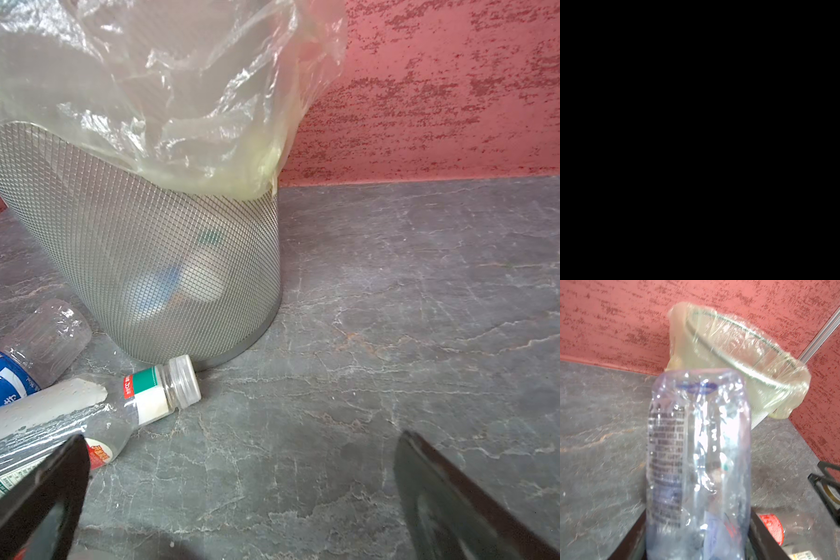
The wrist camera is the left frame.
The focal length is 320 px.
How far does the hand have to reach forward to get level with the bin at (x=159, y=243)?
0.145 m forward.
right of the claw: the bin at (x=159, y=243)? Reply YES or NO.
NO
